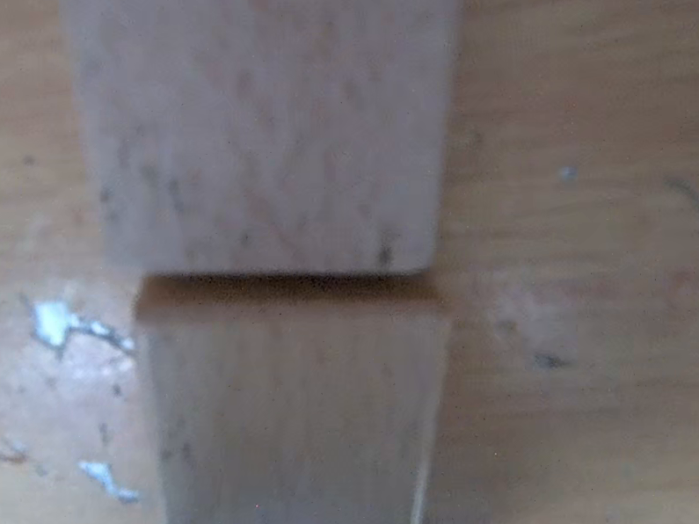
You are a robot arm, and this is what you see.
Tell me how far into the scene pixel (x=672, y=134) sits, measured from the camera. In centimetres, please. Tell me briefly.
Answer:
6.6 centimeters.
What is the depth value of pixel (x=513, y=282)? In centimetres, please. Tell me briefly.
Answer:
7.1 centimeters or so.
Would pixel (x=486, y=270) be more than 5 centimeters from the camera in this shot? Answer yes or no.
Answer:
yes
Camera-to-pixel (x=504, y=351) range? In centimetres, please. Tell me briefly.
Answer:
Somewhere near 7.5 centimeters.
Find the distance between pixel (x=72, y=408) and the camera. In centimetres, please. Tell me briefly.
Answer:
It's roughly 7.3 centimeters from the lens.
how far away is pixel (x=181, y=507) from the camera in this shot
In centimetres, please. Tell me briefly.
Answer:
It's roughly 6.6 centimeters from the lens.
